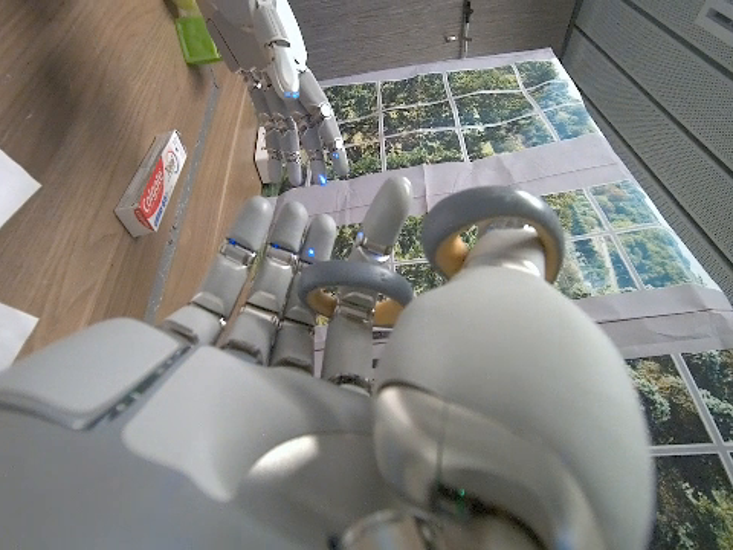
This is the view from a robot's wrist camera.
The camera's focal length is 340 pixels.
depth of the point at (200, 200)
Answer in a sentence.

The point at (200, 200) has a depth from the camera of 53.8 cm.

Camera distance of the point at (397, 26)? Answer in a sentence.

The image puts the point at (397, 26) at a depth of 185.0 cm.

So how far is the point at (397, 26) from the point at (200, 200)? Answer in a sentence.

The point at (397, 26) and the point at (200, 200) sit about 176.3 cm from each other.

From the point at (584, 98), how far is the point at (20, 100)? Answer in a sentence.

The distance from the point at (584, 98) to the point at (20, 100) is 229.2 cm.

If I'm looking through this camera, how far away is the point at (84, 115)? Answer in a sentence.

The z-distance from the camera to the point at (84, 115) is 31.3 cm.

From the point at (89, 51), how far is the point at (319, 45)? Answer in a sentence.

The real-world distance between the point at (89, 51) and the point at (319, 45) is approximately 184.0 cm.

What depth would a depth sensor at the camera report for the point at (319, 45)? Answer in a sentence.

The estimated depth of the point at (319, 45) from the camera is 189.8 cm.

